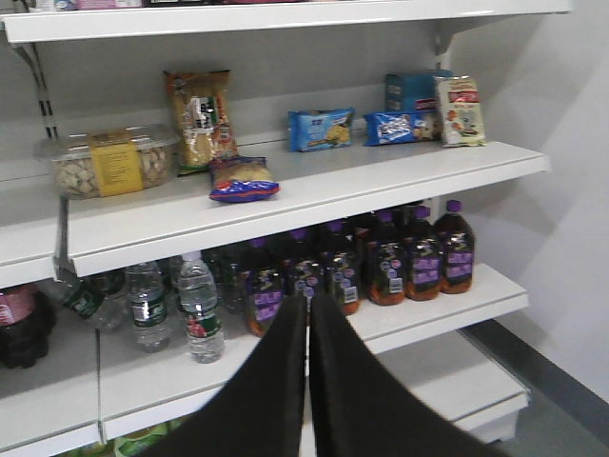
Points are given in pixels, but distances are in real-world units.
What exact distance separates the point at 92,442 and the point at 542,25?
1.26 meters

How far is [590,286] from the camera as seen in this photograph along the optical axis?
3.737 ft

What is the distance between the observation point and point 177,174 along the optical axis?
92.8 centimetres

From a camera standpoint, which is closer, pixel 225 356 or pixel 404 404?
pixel 404 404

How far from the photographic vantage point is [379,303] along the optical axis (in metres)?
1.02

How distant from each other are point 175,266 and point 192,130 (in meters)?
0.26

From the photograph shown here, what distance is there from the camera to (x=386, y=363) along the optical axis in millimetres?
1233

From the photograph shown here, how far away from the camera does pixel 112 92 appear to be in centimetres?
92.1

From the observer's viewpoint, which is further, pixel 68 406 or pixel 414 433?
pixel 68 406

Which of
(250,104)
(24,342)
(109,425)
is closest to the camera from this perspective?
(109,425)

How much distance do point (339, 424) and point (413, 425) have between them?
0.01 metres

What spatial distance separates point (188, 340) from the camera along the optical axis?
0.86 metres

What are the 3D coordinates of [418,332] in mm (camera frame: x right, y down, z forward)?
(236, 243, 962)

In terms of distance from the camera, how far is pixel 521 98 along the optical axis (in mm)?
1206

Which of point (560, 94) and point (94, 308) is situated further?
point (560, 94)

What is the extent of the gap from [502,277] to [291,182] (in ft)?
1.91

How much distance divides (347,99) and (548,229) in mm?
617

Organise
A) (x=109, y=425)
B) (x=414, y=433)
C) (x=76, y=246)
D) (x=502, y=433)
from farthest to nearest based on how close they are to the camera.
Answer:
(x=502, y=433)
(x=109, y=425)
(x=76, y=246)
(x=414, y=433)

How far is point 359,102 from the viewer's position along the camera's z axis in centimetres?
115.9

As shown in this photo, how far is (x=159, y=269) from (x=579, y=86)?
989 millimetres

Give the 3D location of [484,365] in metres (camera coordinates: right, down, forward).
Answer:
(0.466, 0.387, 1.212)

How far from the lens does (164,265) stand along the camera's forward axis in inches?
36.32

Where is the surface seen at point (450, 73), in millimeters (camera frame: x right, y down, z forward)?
(353, -333, 1126)
